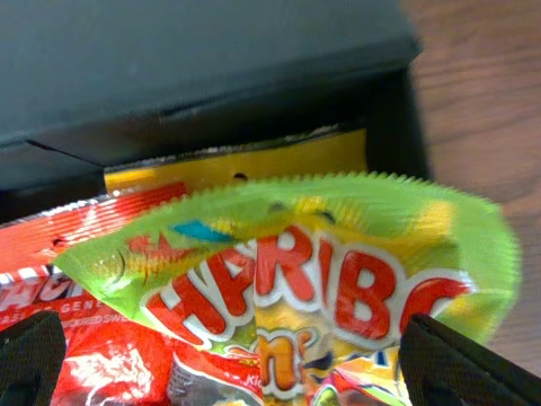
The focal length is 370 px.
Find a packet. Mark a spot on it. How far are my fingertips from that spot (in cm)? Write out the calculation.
Where the fingertips would meet: at (225, 333), depth ≈ 9.5 cm
Packet: at (287, 277), depth ≈ 10.6 cm
Forward = object depth - fingertip depth = 10.6 - 9.5 = 1.1 cm
Right of the fingertips ≈ 1.8 cm
Down from the fingertips ≈ -1.2 cm
Total distance = √(forward² + right² + down²) = √(1.1² + 1.8² + (-1.2)²) = 2.4 cm
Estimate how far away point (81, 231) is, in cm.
14.8
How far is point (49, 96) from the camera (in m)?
0.11
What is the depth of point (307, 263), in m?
0.10
